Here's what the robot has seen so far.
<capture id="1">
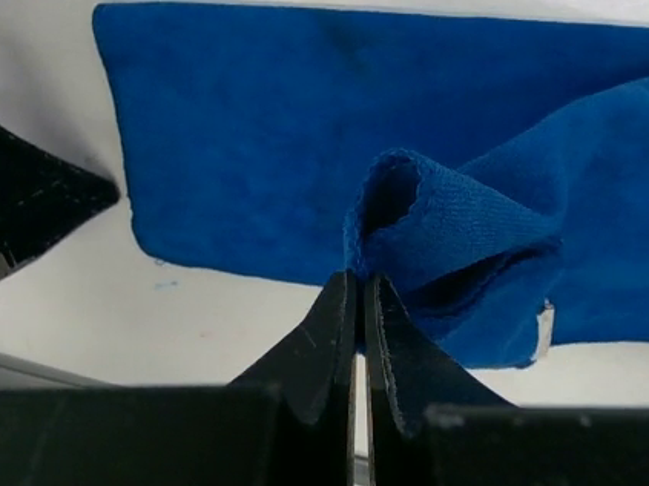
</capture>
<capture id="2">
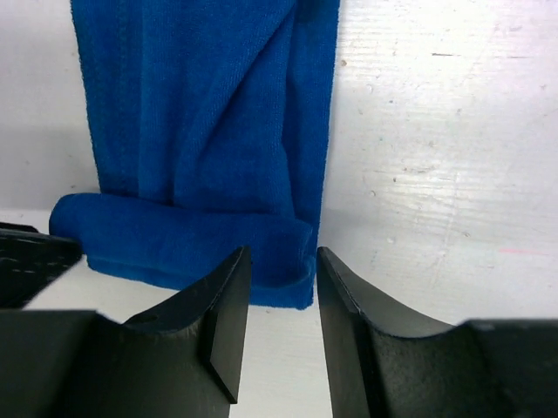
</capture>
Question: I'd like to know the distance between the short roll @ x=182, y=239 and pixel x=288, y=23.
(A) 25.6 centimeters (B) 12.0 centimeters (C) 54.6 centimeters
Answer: B

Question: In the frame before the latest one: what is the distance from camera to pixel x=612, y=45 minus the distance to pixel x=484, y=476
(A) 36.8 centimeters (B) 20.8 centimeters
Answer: B

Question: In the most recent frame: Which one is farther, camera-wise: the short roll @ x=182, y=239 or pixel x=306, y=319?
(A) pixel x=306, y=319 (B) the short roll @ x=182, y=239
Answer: A

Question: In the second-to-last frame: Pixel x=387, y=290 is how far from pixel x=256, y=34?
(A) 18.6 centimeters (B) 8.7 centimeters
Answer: A

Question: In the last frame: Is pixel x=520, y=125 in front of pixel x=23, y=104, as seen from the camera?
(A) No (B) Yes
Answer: B

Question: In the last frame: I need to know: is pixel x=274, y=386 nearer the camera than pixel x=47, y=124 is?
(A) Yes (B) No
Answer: B

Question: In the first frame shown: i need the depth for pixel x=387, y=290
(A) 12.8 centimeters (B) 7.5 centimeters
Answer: A

